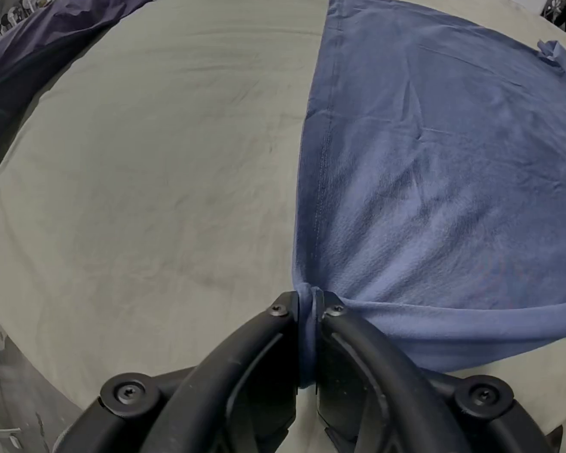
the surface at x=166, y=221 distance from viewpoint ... 0.153 meters
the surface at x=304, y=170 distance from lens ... 0.156 meters
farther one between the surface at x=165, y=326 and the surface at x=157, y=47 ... the surface at x=157, y=47
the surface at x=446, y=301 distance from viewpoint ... 0.118 meters
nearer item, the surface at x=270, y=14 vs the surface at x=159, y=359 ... the surface at x=159, y=359
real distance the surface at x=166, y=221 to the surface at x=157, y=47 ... 0.249 meters
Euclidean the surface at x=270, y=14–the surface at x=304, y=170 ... 0.249 meters
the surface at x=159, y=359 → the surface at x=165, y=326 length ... 0.022 meters
